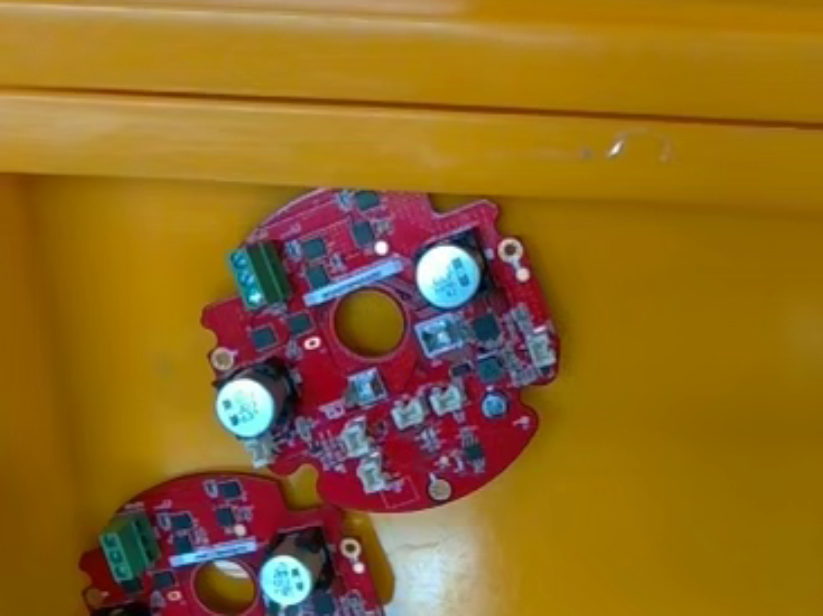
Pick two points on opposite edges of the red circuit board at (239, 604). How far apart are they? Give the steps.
Real size: about 9.1 cm
Edges: (88, 604), (377, 604)
Size in the image = 377 - 88 = 289 px
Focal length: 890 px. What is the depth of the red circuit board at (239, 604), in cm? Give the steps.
Depth = focal length * real size / size in the image = 890 * 9.1 / 289 = 28.0 cm
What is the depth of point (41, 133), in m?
0.16
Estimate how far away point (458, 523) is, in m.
0.27
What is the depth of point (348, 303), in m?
0.24
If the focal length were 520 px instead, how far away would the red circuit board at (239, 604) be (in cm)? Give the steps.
Depth = focal length * real size / size in the image = 520 * 9.1 / 289 = 16.4 cm
